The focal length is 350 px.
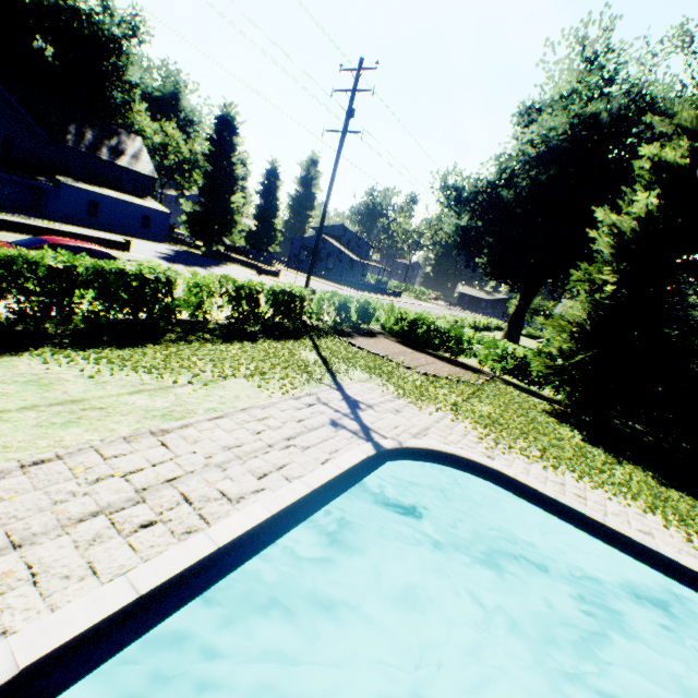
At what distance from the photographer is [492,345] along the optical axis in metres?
17.4

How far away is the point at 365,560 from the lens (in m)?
8.19

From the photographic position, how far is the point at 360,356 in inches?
544

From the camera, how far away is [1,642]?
2.60 meters

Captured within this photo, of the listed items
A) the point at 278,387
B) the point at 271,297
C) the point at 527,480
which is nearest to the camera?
the point at 527,480

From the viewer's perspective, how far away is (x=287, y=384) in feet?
30.0

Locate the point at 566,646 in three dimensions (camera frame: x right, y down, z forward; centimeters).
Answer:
(446, 609, 715)

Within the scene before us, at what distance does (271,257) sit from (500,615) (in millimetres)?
56655

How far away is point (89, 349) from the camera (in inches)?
307

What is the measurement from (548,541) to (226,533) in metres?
6.66

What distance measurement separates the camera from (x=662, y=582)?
6.28 m

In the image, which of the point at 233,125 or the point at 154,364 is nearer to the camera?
the point at 154,364

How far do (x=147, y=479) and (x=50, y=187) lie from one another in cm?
3892

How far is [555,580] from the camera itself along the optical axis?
23.6 ft

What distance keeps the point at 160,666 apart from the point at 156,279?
29.8 feet

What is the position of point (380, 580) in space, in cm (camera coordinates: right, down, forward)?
(69, 512, 771)

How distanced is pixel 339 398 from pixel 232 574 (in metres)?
5.16

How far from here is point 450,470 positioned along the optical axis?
7973 millimetres

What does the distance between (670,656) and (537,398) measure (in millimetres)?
10157

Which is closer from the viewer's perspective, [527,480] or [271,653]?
[271,653]

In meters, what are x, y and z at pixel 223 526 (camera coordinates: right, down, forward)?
(-1.50, 2.12, 4.17)

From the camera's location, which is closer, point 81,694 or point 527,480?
point 81,694

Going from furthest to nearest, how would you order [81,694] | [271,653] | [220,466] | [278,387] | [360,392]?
1. [360,392]
2. [278,387]
3. [271,653]
4. [220,466]
5. [81,694]
